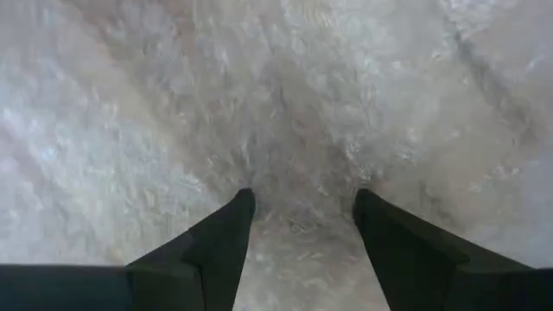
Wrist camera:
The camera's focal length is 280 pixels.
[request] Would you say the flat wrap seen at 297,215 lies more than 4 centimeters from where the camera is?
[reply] yes
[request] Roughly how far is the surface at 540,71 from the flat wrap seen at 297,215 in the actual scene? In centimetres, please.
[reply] 8.9 centimeters
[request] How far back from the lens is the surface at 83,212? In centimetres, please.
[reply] 9.9 centimeters
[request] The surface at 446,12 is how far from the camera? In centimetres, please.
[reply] 8.5 centimeters
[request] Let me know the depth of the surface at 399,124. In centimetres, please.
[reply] 9.2 centimeters
